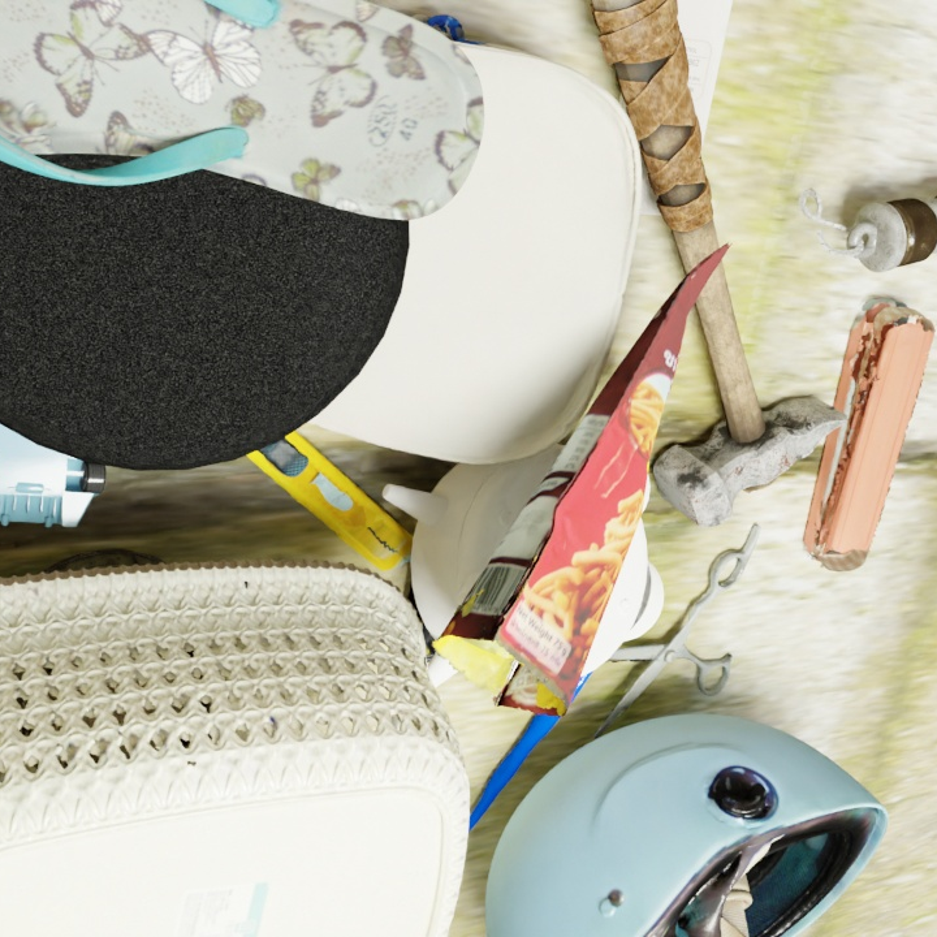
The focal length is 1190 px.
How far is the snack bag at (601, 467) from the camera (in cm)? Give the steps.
Opposite edges: (724, 249), (448, 662)
Physical span ≈ 22.8 cm
Span in the image = √((724 − 448)² + (662 − 249)²) = 497 px
Distance = focal length × physical span ÷ span in the image = 1190 × 22.8 ÷ 497 = 54.6 cm
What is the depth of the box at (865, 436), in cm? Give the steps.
Opposite edges: (899, 301), (830, 569)
Physical span ≈ 17.8 cm
Span in the image = √((899 − 830)² + (569 − 301)²) = 277 px
Distance = focal length × physical span ÷ span in the image = 1190 × 17.8 ÷ 277 = 76.5 cm
